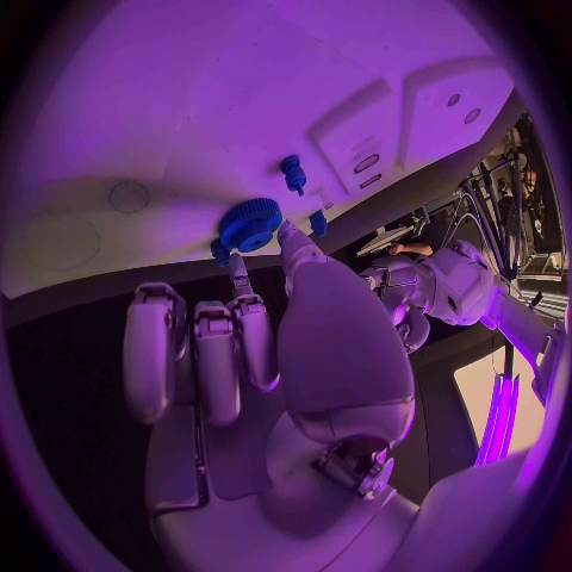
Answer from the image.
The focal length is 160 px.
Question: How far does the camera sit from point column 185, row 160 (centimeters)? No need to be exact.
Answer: It's 6 cm away.

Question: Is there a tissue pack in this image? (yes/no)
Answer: No

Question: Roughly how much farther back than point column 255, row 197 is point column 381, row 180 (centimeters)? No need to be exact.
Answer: It's 3 cm deeper.

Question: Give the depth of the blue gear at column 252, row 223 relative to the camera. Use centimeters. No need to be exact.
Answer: Approximately 13 cm.

